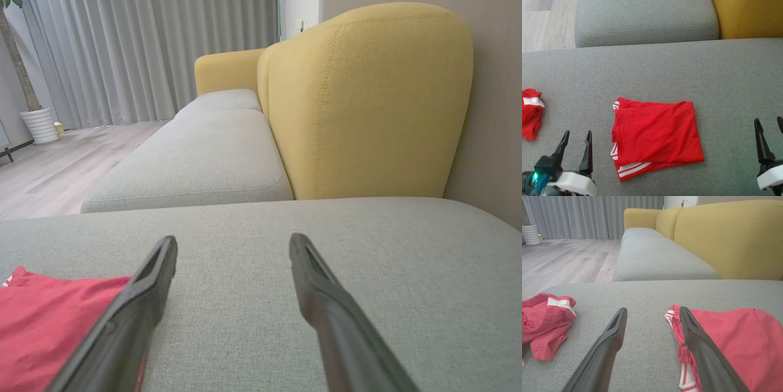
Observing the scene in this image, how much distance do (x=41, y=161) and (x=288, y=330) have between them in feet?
9.456

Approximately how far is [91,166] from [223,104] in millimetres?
1148

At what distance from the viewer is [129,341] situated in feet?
0.203

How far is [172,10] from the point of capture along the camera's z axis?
329.4cm

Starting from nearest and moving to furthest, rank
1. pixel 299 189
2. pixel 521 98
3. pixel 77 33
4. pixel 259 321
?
1. pixel 259 321
2. pixel 521 98
3. pixel 299 189
4. pixel 77 33

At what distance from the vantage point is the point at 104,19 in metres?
3.240

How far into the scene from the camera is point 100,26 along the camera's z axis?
327.1 centimetres

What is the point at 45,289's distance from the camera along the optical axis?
0.273m

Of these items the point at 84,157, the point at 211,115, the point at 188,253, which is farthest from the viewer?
the point at 84,157

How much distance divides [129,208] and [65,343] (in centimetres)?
49.4

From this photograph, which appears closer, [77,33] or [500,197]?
[500,197]

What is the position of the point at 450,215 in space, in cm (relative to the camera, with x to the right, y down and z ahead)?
(29.5, 3.2, 46.4)

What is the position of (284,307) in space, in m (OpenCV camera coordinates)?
(0.024, 0.114, 0.279)

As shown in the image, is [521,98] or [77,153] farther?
[77,153]

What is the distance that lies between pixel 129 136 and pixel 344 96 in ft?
9.368

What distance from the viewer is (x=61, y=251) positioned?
38.0 centimetres

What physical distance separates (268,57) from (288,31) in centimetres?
133.0

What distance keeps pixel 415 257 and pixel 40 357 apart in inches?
15.93

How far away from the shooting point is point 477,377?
8.75 inches

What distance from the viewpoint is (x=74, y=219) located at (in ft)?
1.622

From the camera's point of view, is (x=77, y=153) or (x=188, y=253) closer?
(x=188, y=253)

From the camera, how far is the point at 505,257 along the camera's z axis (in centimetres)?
35.9

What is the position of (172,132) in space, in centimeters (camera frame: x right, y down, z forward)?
(-37.1, -26.2, 115.2)
